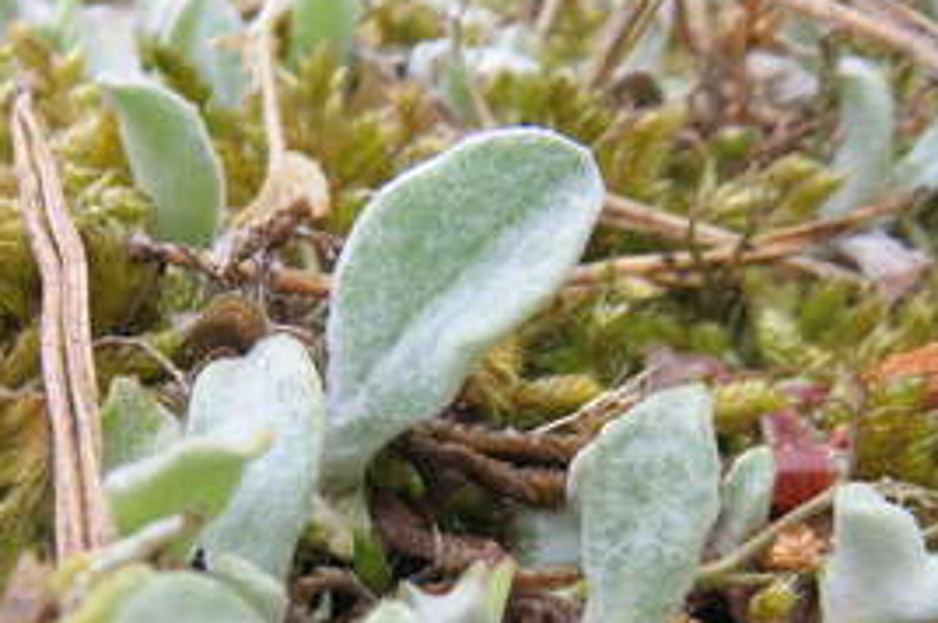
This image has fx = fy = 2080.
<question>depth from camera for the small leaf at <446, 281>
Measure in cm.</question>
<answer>About 7.7 cm.</answer>
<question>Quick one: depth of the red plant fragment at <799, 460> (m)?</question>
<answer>About 0.083 m.</answer>
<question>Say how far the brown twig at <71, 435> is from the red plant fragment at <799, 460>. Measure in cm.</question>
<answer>About 2.9 cm.</answer>
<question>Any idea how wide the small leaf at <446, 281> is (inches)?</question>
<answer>About 0.3 in.</answer>
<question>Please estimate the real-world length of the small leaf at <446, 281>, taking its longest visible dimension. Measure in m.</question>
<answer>About 0.015 m.</answer>
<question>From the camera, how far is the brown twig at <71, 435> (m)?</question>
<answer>About 0.076 m.</answer>
